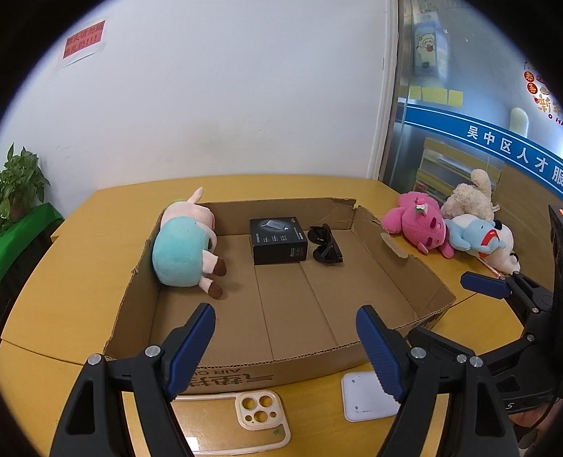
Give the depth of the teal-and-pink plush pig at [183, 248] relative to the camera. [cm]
around 28.9 centimeters

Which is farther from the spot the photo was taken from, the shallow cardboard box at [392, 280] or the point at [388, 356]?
the shallow cardboard box at [392, 280]

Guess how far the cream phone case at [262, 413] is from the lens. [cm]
around 17.8 centimeters

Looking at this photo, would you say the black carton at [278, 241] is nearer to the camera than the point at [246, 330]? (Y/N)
N

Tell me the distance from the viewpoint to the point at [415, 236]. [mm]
around 489 millimeters

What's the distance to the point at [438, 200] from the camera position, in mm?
around 779 millimeters

